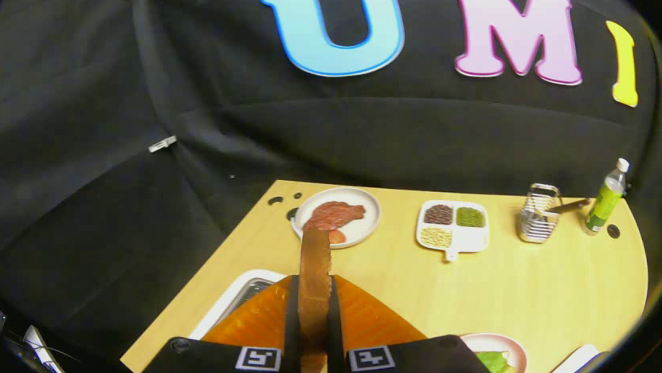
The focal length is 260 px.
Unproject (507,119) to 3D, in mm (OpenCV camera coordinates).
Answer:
(420, -174, 494)

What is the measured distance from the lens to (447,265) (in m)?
0.437

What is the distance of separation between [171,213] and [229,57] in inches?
23.98

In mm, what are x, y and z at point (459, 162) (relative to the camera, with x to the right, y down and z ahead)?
(327, -68, 607)

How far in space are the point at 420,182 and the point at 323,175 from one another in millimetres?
285

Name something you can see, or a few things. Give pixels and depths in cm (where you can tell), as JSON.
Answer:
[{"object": "green bottle", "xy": [605, 197]}, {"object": "white dish", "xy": [569, 369]}, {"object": "wire rack", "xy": [539, 213]}, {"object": "pink plate", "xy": [514, 350]}, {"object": "metal tray", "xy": [239, 296], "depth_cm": 28.0}, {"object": "table", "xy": [516, 287], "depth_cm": 34.6}]

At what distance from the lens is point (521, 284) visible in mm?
347

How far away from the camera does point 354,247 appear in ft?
1.714

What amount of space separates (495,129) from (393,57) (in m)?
0.308

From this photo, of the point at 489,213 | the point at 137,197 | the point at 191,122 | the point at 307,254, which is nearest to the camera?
the point at 307,254

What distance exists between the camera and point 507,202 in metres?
0.537

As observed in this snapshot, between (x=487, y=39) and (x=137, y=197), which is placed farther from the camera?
(x=137, y=197)

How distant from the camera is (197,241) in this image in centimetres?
85.8

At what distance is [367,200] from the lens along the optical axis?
2.060 ft

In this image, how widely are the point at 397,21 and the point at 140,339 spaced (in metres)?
0.960

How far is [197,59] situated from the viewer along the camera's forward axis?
62.4 centimetres

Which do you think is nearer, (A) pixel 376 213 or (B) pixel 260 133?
(A) pixel 376 213

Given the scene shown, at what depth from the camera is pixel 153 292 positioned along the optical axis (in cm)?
65.1
